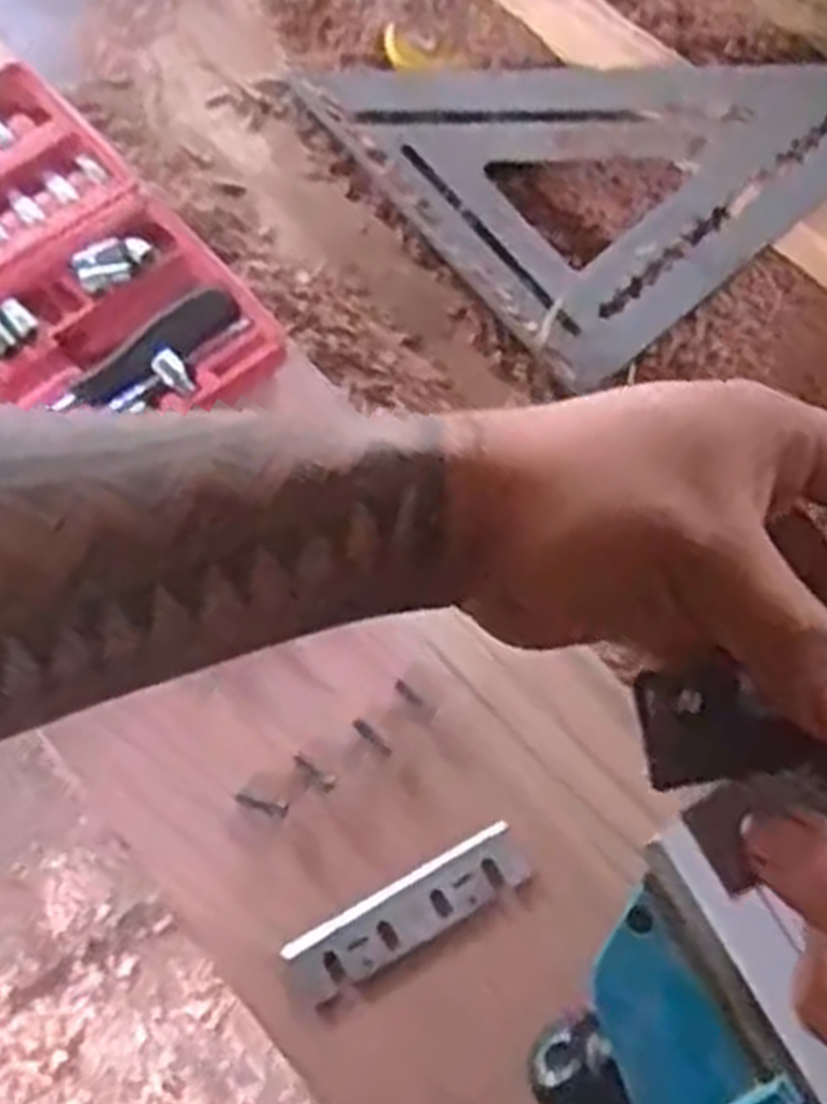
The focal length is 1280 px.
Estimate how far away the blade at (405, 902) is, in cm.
56.0
